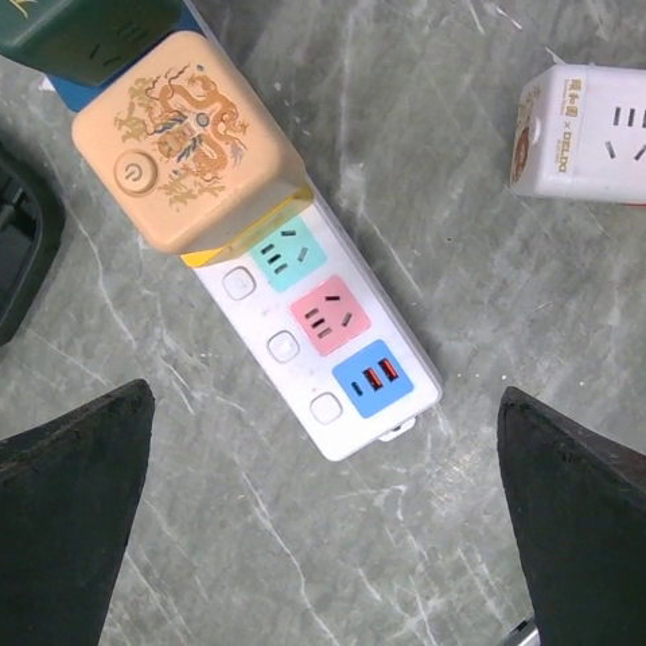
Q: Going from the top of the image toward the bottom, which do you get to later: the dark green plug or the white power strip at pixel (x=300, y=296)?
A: the white power strip
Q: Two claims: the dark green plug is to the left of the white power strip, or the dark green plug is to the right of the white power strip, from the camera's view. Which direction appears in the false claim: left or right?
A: right
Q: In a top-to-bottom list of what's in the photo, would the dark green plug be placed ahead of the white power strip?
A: yes
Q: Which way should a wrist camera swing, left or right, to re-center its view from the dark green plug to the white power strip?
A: right
